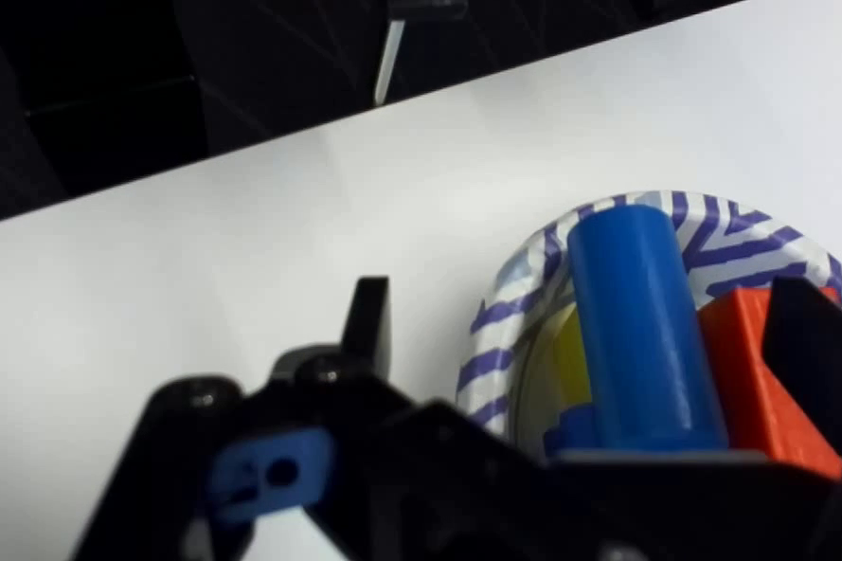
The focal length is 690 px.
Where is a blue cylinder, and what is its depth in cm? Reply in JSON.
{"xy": [648, 363], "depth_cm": 16.7}
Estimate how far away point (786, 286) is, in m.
0.15
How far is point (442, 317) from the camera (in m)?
0.22
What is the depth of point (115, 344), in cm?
19.5
